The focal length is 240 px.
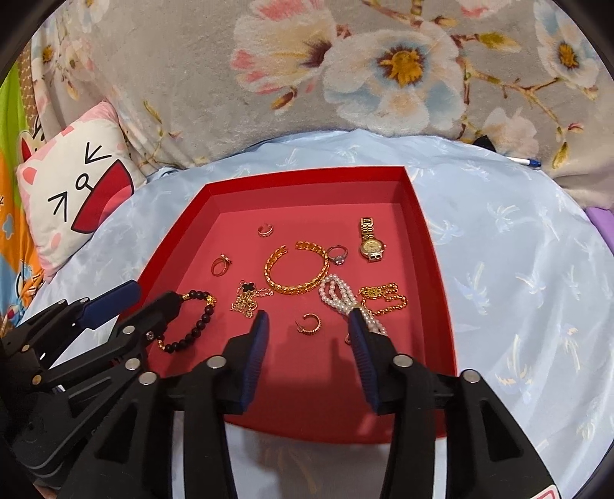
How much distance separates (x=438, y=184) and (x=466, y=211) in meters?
0.050

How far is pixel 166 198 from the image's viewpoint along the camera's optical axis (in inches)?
14.00

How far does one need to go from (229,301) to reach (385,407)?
0.173 meters

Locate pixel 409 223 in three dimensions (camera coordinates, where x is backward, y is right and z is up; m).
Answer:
(-0.212, 0.097, 0.033)

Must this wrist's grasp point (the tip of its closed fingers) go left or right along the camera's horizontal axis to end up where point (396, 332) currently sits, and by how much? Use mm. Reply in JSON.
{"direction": "right", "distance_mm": 63}

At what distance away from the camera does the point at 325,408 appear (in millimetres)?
135

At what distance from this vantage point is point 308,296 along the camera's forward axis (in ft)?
0.644

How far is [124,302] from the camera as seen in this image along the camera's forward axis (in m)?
0.132

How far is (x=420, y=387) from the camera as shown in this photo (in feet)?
0.210

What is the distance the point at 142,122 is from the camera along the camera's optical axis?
1.231 feet

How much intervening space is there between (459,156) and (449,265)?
0.202m

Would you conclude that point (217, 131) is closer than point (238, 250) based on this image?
No

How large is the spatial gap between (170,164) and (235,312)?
479 mm

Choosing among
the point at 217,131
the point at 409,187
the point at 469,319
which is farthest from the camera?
the point at 217,131

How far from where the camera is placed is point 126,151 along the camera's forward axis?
1.367 feet

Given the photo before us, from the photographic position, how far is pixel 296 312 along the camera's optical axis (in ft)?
0.618

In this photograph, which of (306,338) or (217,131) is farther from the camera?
(217,131)

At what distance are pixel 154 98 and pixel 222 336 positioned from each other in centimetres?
47.8

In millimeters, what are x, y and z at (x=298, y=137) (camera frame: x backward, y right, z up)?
(-364, -17, 203)

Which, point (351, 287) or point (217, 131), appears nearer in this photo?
point (351, 287)

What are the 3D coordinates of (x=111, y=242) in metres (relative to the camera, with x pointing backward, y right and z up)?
(-0.332, -0.373, 0.029)

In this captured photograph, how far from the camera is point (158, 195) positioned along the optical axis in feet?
1.194

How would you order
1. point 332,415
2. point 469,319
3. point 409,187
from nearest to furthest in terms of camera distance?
point 332,415
point 469,319
point 409,187

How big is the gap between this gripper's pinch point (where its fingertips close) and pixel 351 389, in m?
0.060

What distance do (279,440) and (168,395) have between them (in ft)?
0.322

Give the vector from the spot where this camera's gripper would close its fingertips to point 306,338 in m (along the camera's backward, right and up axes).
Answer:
(-0.042, -0.003, -0.024)

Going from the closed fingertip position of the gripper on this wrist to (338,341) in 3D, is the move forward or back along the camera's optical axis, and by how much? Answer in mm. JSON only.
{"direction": "forward", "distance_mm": 37}
